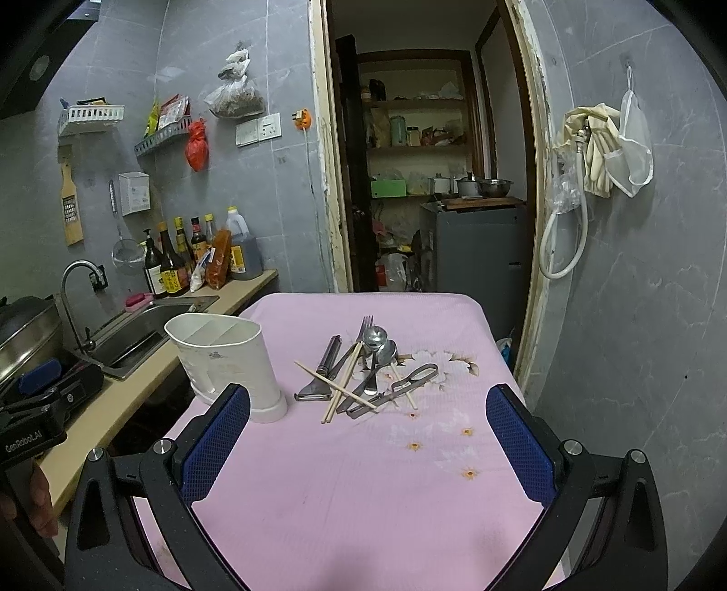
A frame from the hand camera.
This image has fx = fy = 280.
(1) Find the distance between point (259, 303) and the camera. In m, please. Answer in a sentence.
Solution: Relative to the camera, point (259, 303) sits at a depth of 0.600 m.
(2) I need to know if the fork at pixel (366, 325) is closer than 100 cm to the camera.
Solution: yes
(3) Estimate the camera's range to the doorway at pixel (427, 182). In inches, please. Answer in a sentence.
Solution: Relative to the camera, the doorway at pixel (427, 182) sits at a depth of 75.2 in.
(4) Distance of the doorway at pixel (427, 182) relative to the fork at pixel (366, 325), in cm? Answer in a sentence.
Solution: A straight line from the fork at pixel (366, 325) to the doorway at pixel (427, 182) would be 173.6 cm long.
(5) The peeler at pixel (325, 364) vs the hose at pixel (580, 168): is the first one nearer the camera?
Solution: yes
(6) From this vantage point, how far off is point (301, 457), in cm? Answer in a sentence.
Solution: The distance between the lens and point (301, 457) is 28.4 cm.
